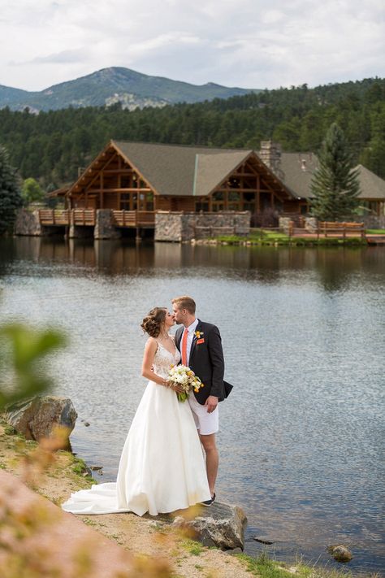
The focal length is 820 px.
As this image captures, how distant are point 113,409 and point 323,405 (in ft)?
10.7

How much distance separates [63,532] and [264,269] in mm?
27813

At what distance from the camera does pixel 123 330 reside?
19266 millimetres

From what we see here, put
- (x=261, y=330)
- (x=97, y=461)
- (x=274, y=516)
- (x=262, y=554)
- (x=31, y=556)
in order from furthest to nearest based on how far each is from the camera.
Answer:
(x=261, y=330) → (x=97, y=461) → (x=274, y=516) → (x=262, y=554) → (x=31, y=556)

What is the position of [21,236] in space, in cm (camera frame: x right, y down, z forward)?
(-1283, -396, 6191)

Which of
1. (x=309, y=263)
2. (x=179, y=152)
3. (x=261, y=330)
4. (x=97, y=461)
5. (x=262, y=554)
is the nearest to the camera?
(x=262, y=554)

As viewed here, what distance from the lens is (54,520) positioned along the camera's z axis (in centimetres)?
257

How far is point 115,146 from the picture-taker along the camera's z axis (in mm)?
56062

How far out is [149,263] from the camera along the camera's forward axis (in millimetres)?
36250

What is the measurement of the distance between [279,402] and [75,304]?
460 inches

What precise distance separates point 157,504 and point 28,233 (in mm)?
55674

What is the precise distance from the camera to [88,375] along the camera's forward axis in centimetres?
1473

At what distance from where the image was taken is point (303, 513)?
28.2 ft

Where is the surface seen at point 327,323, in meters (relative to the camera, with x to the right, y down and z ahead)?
(3.36, 0.87, 20.52)

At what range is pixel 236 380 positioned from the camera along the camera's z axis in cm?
1451

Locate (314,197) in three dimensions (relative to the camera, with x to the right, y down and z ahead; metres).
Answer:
(8.22, -6.12, 55.50)

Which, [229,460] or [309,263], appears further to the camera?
[309,263]

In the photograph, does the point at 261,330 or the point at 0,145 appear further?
the point at 0,145

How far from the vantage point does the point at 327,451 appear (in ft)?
34.9

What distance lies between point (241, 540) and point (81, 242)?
47.3 m

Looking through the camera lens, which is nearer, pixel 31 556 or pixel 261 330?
pixel 31 556

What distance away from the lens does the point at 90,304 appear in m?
23.6

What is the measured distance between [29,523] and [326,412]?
34.1ft
